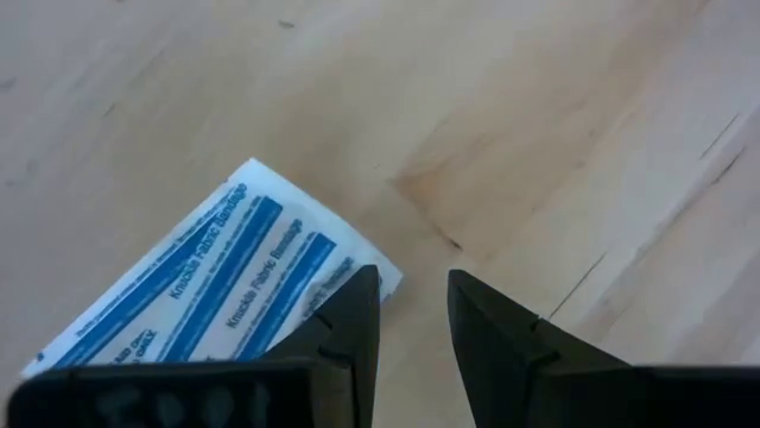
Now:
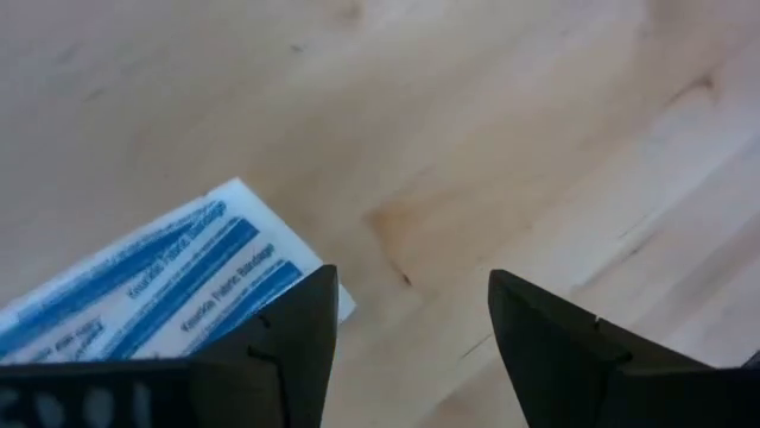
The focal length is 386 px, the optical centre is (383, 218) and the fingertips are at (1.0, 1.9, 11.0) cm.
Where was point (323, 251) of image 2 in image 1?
[357, 221]
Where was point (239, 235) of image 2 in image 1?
[265, 215]
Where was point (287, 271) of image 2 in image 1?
[321, 245]
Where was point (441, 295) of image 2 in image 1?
[496, 256]
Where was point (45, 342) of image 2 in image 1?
[106, 357]
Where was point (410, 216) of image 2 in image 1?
[441, 173]
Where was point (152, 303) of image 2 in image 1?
[195, 302]
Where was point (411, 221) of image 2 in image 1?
[444, 178]
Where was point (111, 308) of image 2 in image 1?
[158, 313]
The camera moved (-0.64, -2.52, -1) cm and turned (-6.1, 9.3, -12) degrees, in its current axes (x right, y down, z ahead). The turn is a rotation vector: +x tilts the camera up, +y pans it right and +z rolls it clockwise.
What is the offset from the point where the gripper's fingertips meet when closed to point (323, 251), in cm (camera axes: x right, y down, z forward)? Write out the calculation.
Match in image 1: (357, 221)
Lens distortion: small
Corrected for the turn = (357, 221) rotated by (6.1, -9.3, 12) degrees = (297, 167)
Disparity in y = 167 − 251 = -84 px
Pixels from centre = 167 − 218 = -51 px
Depth = (focal length × move down − pixels from centre × move ahead) ÷ disparity = (386 × (-2.52) − (-51) × (-1)) ÷ (-84) = (-972.72 − 51) ÷ (-84) = -1023.72 ÷ (-84) = 12.2 cm
Right of the camera = (x − centre x) × depth ÷ focal length = (323 − 383) × 12.2 ÷ 386 = -1.9 cm
Down from the camera = (y − centre y) × depth ÷ focal length = (251 − 218) × 12.2 ÷ 386 = 1.0 cm
Offset = (right, down, depth) − fingertips = (-1.9, 1.0, 12.2) − (1.0, 1.9, 11.0) = (-2.9, -0.9, 1.2) cm
Is that point where the fingertips would close? maybe
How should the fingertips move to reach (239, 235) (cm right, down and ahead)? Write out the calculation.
Match in image 1: (265, 215)
Lens distortion: small
Corrected for the turn = (265, 215) rotated by (6.1, -9.3, 12) degrees = (199, 139)
Disparity in y = 139 − 235 = -96 px
Pixels from centre = 139 − 218 = -79 px
Depth = (focal length × move down − pixels from centre × move ahead) ÷ disparity = (386 × (-2.52) − (-79) × (-1)) ÷ (-96) = (-972.72 − 79) ÷ (-96) = -1051.72 ÷ (-96) = 11.0 cm
Right of the camera = (x − centre x) × depth ÷ focal length = (239 − 383) × 11.0 ÷ 386 = -4.1 cm
Down from the camera = (y − centre y) × depth ÷ focal length = (235 − 218) × 11.0 ÷ 386 = 0.5 cm
Offset = (right, down, depth) − fingertips = (-4.1, 0.5, 11.0) − (1.0, 1.9, 11.0) = (-5.1, -1.4, 0.0) cm
Is that point where the fingertips would close? no
